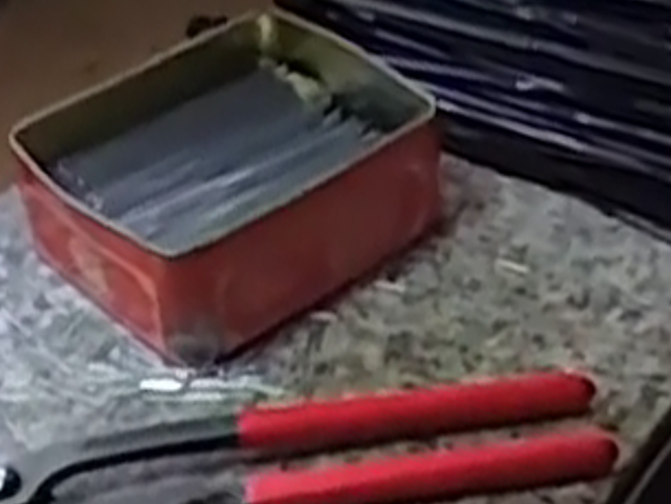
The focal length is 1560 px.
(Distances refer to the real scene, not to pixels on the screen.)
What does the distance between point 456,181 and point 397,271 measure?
0.058 meters

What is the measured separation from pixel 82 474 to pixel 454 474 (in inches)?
4.31

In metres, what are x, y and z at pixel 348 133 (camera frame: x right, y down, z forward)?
(0.005, -0.042, 0.553)

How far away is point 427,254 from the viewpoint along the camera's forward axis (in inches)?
21.15

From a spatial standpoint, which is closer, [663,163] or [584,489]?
[584,489]

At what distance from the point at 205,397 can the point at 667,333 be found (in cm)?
14.9

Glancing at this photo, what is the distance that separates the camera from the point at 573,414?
1.558 ft

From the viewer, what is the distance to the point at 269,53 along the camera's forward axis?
58.3 centimetres

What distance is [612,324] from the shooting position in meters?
0.506

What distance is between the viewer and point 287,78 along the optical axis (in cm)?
58.3

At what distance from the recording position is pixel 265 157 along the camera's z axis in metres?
0.540

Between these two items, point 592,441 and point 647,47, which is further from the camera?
point 647,47

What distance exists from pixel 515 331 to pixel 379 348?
1.75 inches

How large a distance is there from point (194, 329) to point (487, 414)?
9.5 cm

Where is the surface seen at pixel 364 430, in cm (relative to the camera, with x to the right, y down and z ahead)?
(0.9, 5.4, 47.0)

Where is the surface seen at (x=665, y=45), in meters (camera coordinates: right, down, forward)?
(0.123, -0.077, 0.577)

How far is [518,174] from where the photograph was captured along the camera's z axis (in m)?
0.572

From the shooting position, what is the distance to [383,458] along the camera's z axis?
17.88 inches

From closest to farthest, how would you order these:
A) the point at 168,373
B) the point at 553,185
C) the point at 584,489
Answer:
1. the point at 584,489
2. the point at 168,373
3. the point at 553,185

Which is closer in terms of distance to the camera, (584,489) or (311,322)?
(584,489)

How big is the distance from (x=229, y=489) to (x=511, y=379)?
95 millimetres

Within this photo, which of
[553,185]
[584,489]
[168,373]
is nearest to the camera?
[584,489]

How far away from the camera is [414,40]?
626 mm
